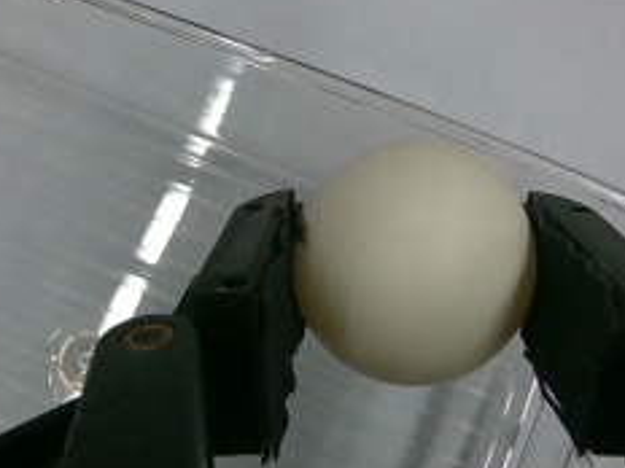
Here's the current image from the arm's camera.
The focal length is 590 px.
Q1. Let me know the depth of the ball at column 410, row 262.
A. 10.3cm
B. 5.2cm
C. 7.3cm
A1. C.

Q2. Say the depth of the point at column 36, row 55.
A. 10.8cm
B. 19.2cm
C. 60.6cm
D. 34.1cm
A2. B.

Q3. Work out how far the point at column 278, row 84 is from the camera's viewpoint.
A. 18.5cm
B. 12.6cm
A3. A.

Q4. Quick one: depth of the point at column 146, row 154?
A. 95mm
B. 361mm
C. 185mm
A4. C.

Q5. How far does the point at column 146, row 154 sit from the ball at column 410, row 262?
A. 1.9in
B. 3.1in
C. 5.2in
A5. C.

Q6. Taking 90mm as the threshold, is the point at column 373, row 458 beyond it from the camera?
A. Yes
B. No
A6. A.

